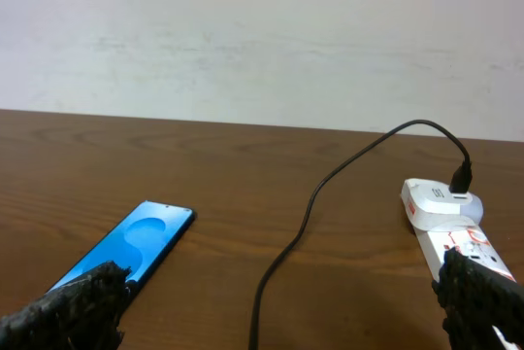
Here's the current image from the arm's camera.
Tell me which way, left or right, the TCP should go for the phone.
=> Left
How far forward is the phone, measured from the fingertips along where the gripper points, in centimeters?
=> Around 19.5 cm
